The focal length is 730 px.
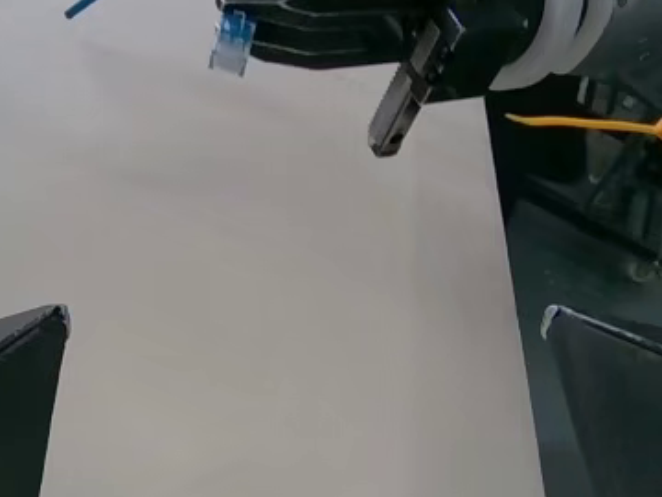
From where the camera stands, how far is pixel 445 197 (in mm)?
391

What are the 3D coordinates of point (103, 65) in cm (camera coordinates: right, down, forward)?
(-11.9, -9.6, 37.5)

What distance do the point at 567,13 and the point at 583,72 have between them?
0.049m

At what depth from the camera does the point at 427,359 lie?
28.0 cm

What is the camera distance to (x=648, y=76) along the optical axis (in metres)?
0.335

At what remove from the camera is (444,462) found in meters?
0.240

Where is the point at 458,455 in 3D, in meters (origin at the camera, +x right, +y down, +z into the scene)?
(0.042, 0.070, 0.245)

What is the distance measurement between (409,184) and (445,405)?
0.156 metres

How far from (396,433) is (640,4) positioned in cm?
19.5

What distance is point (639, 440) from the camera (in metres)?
0.086

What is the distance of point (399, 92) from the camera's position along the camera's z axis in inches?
10.93

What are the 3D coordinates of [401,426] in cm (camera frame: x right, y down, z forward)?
(2.4, 6.0, 24.7)

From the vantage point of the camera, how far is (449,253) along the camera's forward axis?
346mm

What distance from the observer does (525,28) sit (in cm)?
27.0

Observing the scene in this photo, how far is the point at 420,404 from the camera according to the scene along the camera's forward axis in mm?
259
